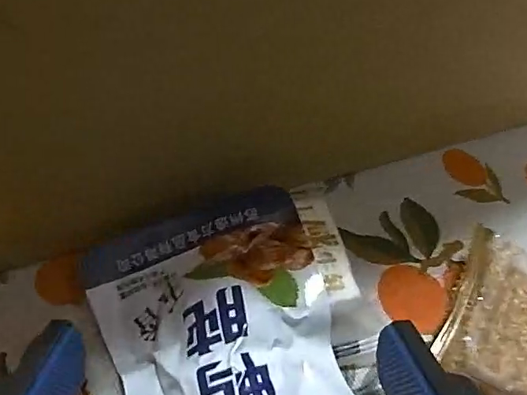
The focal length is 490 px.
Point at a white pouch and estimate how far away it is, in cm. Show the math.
Position in the image: (210, 307)
Edge pixels: (124, 392), (330, 323)
Span in the image = sqrt((330 - 124)^2 + (392 - 323)^2) = 217 px
Physical span: about 5.8 cm
Depth = focal length * physical span / span in the image = 490 * 5.8 / 217 = 13.1 cm
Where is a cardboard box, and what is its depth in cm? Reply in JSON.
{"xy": [13, 47], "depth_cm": 8.7}
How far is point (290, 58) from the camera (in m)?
0.120
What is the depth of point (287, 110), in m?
0.136
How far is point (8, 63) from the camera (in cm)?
8.9
